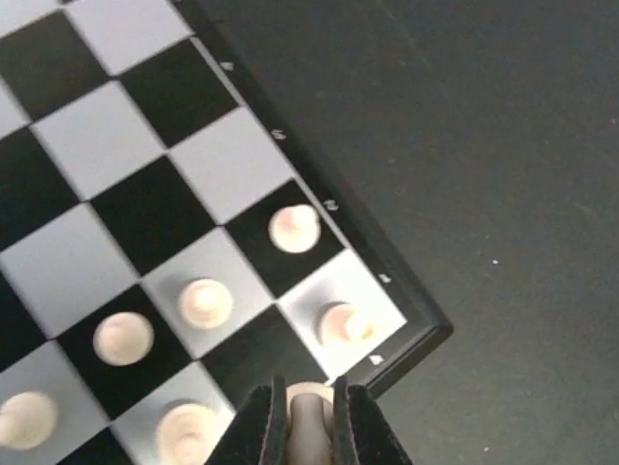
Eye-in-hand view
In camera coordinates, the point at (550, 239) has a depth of 224 mm.
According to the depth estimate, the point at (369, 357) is 184 mm from the camera.
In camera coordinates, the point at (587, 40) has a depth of 248 mm.
